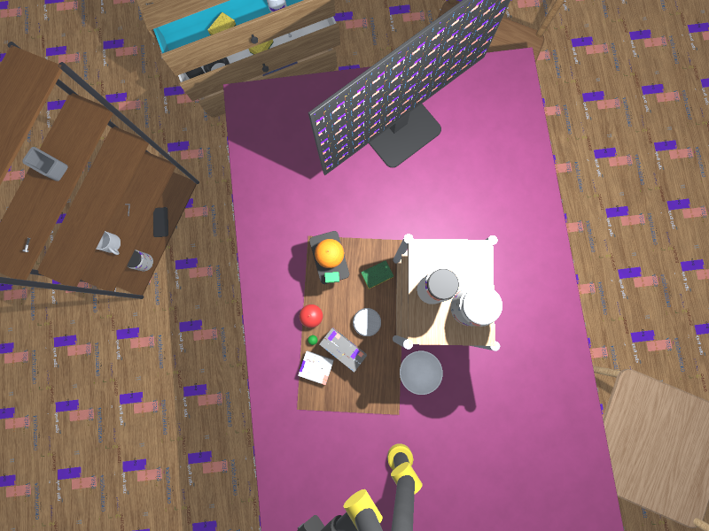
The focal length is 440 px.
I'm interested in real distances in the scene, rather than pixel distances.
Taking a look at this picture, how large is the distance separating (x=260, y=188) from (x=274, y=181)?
51 millimetres

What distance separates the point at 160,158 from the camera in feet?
6.356

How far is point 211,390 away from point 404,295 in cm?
130.2

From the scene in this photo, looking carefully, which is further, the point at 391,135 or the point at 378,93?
the point at 391,135

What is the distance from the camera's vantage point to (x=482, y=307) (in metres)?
0.879

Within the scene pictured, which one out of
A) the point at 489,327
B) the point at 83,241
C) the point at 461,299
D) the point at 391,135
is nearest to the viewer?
the point at 461,299

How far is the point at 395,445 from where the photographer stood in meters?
1.279

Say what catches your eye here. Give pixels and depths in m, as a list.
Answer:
- monitor (404, 88): 1.126 m
- bowl (421, 373): 1.315 m
- sponge (377, 274): 1.324 m
- jar (476, 306): 0.880 m

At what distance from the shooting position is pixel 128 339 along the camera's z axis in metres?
2.091

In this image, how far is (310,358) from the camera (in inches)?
51.25

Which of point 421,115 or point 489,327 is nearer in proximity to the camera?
point 489,327

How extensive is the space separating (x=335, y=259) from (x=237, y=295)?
1.088 meters

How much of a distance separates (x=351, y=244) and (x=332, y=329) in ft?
0.919

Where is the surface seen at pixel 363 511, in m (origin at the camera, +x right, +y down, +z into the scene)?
(0.018, 0.482, 0.852)

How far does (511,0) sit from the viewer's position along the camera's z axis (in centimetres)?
229.5

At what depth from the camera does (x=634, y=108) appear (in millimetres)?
2206

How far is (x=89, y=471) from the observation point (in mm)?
2014

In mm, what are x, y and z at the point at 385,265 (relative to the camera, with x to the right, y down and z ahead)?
(96, -1, 1328)
